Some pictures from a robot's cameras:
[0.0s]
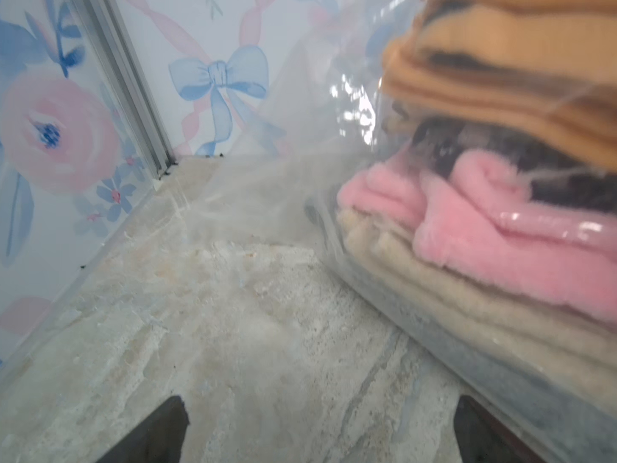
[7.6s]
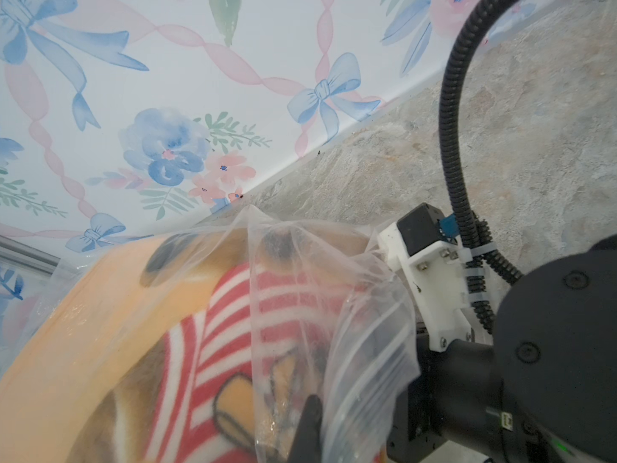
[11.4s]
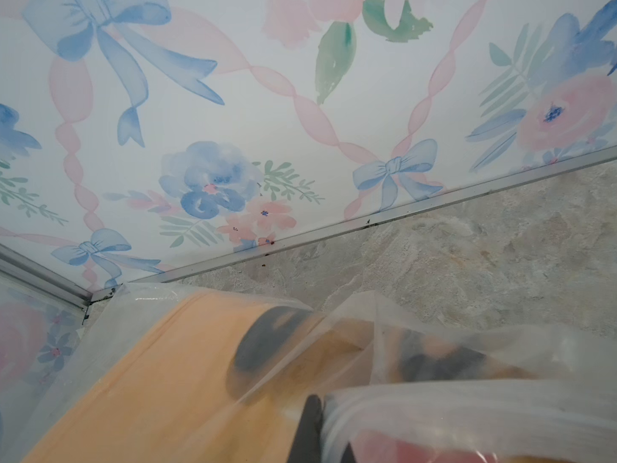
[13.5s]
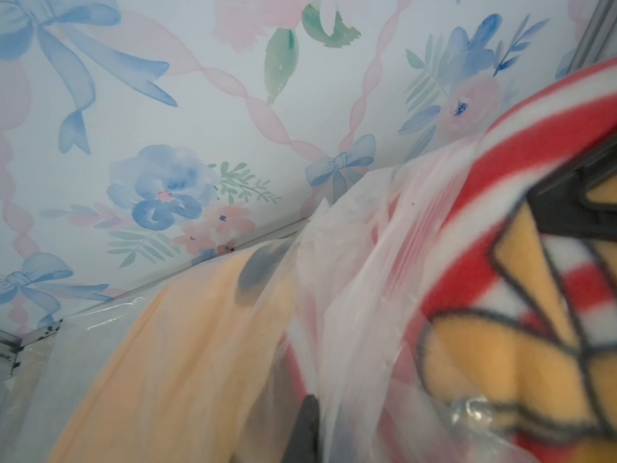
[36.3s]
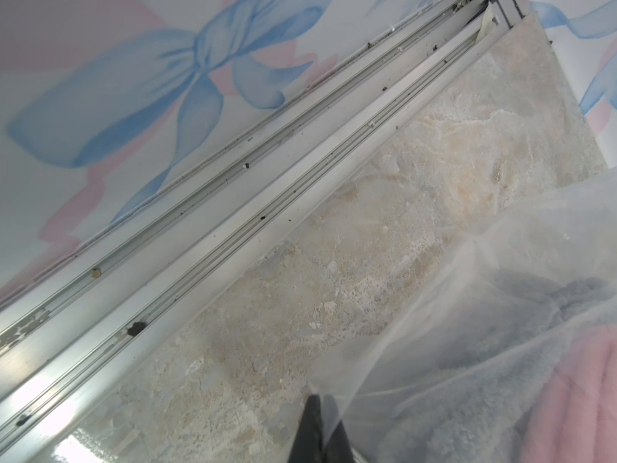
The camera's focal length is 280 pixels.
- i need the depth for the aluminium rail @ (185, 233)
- 19.1 centimetres
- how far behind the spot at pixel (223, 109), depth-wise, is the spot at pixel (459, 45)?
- 11.3 centimetres
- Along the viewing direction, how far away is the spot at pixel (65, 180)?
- 11.4 centimetres
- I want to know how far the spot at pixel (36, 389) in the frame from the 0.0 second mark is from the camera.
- 20.1 centimetres
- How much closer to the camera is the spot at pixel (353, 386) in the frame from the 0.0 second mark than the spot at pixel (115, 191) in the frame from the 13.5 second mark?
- 25.9 centimetres
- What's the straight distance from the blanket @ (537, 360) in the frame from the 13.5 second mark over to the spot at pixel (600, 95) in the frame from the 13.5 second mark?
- 13.5 centimetres
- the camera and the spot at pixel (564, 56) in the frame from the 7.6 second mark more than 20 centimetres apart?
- Yes
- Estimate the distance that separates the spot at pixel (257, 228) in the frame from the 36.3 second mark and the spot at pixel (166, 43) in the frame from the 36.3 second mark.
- 10.8 centimetres
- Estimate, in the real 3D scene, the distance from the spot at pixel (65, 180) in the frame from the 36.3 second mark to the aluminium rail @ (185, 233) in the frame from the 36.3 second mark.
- 8.1 centimetres
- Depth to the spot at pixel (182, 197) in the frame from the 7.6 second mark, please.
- 62.3 centimetres
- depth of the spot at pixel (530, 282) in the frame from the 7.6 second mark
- 9.8 centimetres
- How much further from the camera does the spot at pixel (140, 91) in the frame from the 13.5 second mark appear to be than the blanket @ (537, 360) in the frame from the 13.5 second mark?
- 25.7 centimetres
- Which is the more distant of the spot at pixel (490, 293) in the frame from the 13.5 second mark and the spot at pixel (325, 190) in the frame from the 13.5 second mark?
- The spot at pixel (325, 190) in the frame from the 13.5 second mark
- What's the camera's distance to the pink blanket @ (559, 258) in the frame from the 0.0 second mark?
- 11.2 centimetres
